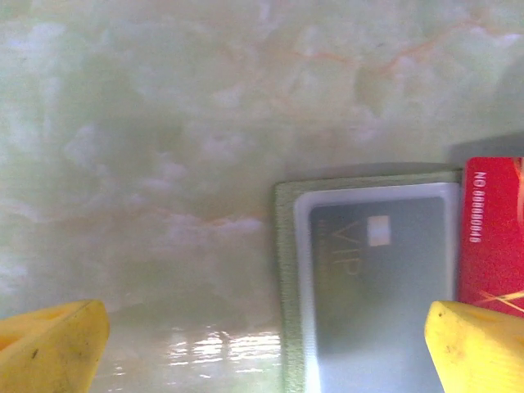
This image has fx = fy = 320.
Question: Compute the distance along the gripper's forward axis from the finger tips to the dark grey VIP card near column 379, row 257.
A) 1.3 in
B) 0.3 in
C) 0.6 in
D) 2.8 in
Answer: A

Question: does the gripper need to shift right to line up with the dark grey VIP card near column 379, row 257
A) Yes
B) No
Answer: A

